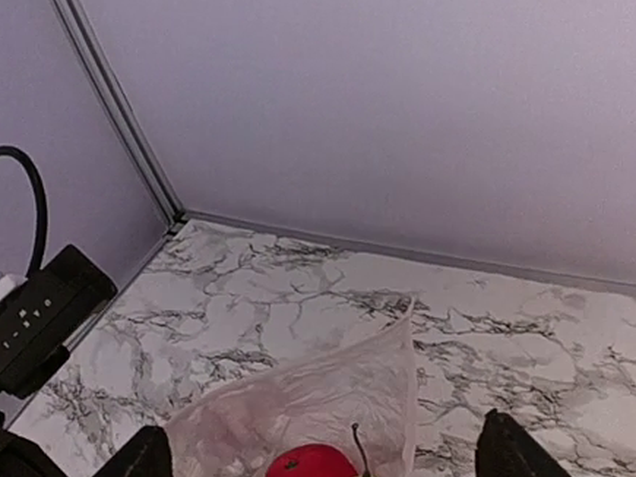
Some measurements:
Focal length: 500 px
The range from the camera to the spot at pixel [199, 315] is 65 centimetres.
Of the spot at pixel [582, 167] and the spot at pixel [282, 280], the one in front from the camera's view is the spot at pixel [582, 167].
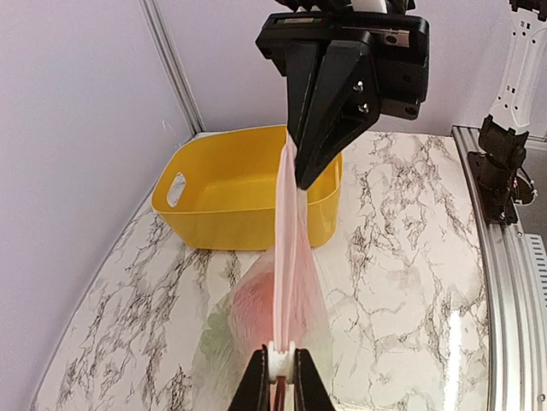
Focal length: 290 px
The range from the camera to the spot at pixel [266, 237] is 44 centimetres.
Of the spot at pixel [301, 48] and the spot at pixel [113, 164], the one in front from the camera's view is the spot at pixel [301, 48].
